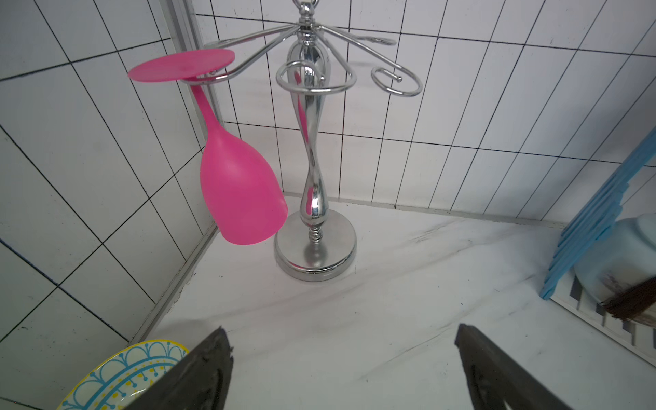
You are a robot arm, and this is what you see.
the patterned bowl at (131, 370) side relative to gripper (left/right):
Left
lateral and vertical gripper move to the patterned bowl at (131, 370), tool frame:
218 millimetres left, then 166 millimetres down
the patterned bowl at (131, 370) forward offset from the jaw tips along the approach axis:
80 millimetres
